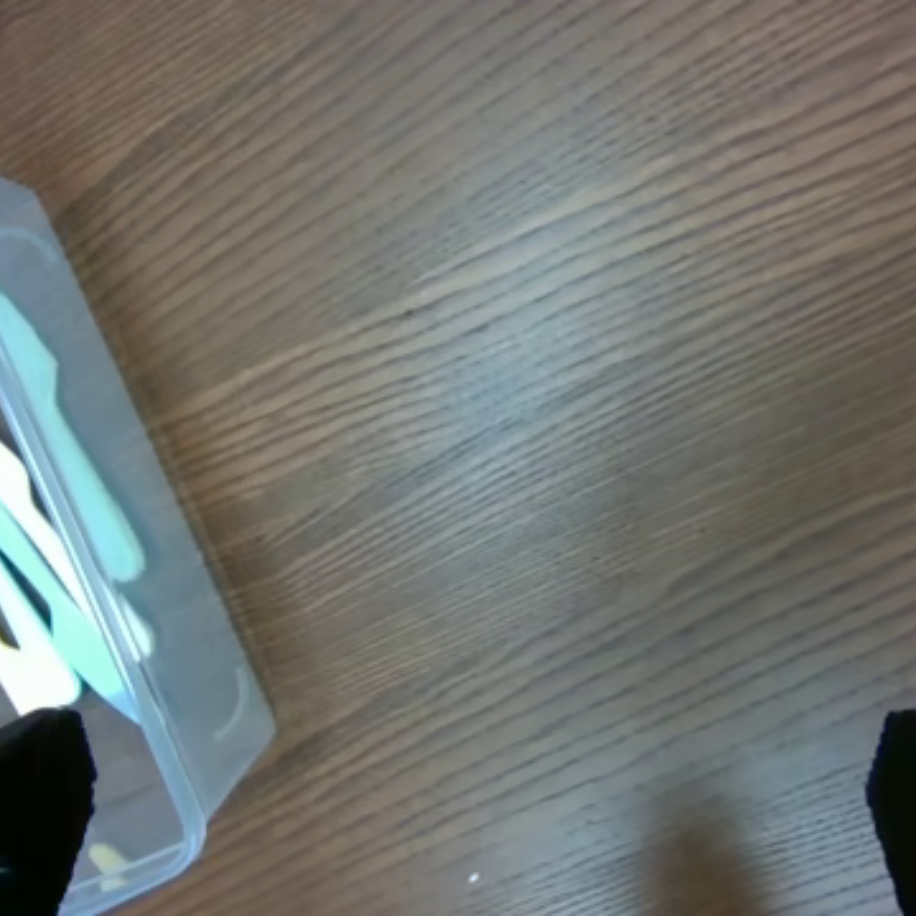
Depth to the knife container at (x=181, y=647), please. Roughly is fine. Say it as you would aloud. thirty-seven centimetres
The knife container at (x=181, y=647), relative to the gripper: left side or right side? left
